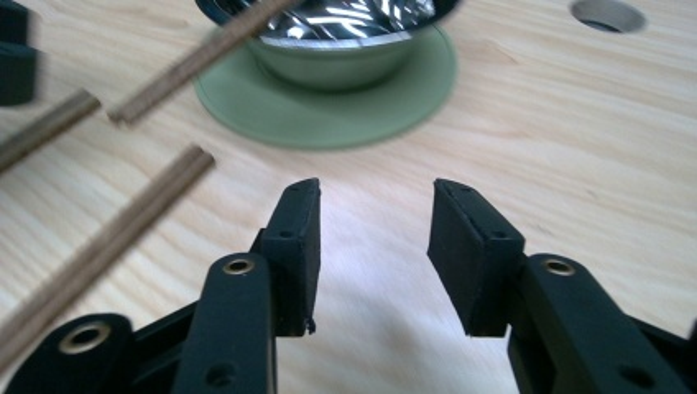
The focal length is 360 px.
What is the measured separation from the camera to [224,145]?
0.182 m

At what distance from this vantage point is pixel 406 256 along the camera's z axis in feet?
0.478

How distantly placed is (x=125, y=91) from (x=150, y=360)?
19.9cm

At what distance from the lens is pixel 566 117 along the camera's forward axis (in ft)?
0.633

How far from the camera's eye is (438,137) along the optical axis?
0.606ft

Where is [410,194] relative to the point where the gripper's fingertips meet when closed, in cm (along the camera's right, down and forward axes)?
(2.0, -0.8, 5.1)

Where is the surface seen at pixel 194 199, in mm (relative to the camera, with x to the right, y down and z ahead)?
(-70, 1, 163)

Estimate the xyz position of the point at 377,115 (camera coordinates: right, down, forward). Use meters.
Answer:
(0.015, -0.043, 0.188)

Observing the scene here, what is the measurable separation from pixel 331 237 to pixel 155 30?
0.207 metres

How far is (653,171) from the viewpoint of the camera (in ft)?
0.561

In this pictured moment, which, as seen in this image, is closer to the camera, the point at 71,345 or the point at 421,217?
the point at 71,345

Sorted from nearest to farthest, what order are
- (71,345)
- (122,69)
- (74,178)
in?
1. (71,345)
2. (74,178)
3. (122,69)

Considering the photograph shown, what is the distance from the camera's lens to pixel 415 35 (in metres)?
0.148

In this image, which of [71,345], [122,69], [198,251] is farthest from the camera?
[122,69]

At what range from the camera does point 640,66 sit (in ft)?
0.721

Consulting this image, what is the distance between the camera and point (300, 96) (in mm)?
197

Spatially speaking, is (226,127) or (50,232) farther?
(226,127)

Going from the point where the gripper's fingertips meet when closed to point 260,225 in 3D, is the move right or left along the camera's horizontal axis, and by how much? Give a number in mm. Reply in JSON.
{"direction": "left", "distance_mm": 46}

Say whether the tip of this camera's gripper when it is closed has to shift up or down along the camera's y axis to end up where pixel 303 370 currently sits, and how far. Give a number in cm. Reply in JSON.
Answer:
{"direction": "down", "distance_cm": 5.3}

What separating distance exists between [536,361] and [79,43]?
1.004 feet

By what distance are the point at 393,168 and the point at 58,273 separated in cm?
14.6

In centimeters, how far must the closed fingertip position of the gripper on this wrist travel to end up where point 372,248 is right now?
3.9

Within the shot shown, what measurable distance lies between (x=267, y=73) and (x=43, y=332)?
16.0cm

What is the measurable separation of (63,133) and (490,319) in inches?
8.72

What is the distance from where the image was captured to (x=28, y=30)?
157 millimetres

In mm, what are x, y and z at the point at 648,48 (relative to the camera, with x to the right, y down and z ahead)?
(195, -96, 230)
